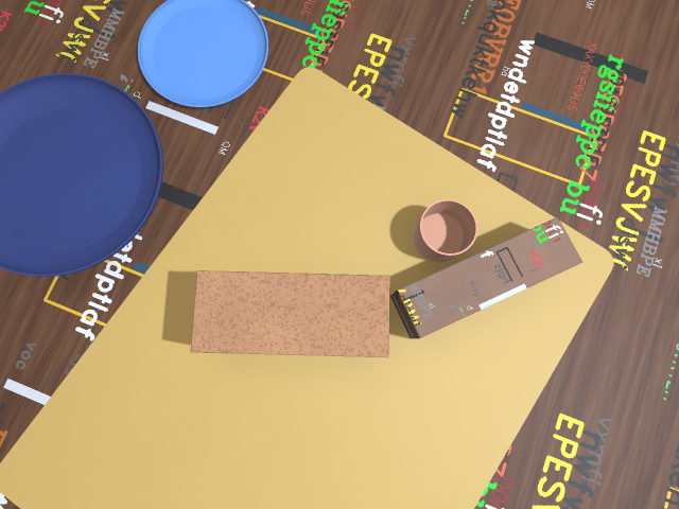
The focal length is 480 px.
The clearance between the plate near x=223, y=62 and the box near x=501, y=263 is 257 mm.
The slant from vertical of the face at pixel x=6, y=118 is 67 degrees.
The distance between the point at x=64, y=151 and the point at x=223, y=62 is 188 mm.
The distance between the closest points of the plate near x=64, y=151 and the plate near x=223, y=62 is 24 mm.
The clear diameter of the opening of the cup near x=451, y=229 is 49 mm.
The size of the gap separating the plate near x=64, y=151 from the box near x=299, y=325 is 93 mm.
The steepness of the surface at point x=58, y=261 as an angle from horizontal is 21 degrees.
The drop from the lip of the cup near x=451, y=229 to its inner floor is 39 mm.
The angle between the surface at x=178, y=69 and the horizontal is 0 degrees.
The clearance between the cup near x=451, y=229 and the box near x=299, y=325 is 53 mm.
